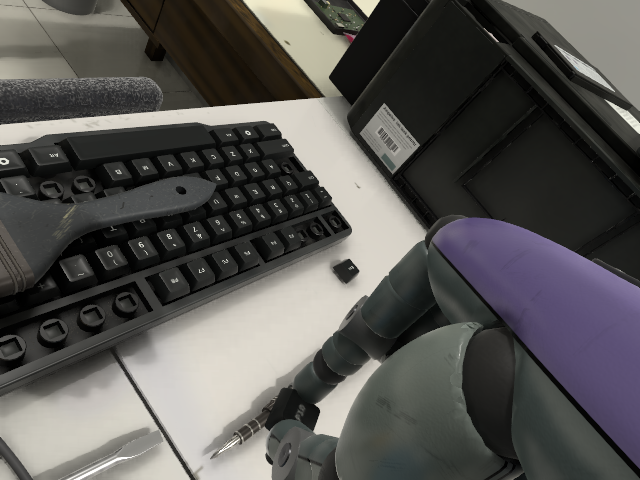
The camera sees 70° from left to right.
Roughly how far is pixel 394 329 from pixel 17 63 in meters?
1.571

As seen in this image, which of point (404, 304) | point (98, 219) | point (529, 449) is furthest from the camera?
point (98, 219)

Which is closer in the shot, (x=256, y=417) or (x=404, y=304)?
(x=404, y=304)

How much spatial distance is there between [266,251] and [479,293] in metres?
0.242

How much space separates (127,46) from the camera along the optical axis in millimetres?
1637

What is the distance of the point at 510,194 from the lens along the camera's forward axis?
0.440 metres

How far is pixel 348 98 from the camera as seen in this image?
1.867 feet

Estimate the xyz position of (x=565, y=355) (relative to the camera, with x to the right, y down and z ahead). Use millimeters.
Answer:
(35, 17, 66)

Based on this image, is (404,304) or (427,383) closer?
(427,383)

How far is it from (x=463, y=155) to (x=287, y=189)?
197 mm

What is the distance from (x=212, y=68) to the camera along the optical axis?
2.324 feet

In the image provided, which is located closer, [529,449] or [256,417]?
[529,449]

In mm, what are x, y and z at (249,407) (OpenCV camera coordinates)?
(-42, 99, 271)

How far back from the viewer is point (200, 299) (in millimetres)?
278

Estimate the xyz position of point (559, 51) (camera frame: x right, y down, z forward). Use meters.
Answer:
(0.234, -0.184, 0.448)

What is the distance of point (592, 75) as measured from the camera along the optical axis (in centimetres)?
47.5

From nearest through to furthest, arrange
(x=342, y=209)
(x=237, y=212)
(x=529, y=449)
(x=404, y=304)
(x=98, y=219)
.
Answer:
1. (x=529, y=449)
2. (x=404, y=304)
3. (x=98, y=219)
4. (x=237, y=212)
5. (x=342, y=209)

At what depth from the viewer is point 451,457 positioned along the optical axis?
7.8 centimetres

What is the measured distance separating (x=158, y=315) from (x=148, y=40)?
165.4 cm

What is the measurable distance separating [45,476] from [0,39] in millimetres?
1557

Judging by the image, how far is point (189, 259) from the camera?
0.290m

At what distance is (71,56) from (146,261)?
1497 millimetres

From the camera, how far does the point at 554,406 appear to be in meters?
0.063
